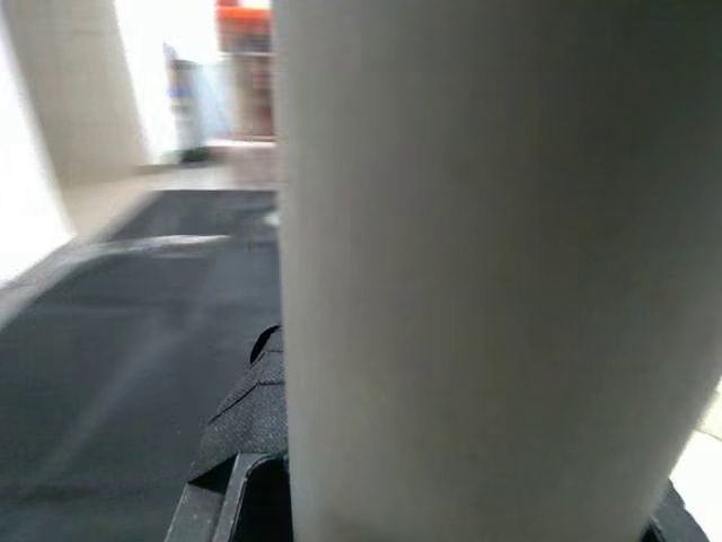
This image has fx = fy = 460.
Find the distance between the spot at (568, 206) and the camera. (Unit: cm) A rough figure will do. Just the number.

4

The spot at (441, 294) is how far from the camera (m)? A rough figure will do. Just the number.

0.04

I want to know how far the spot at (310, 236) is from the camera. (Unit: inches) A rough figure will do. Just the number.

2

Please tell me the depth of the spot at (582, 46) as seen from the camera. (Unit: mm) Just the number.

34

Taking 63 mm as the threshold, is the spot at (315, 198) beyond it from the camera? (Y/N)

N

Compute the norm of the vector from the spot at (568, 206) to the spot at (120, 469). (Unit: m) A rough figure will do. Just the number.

0.31

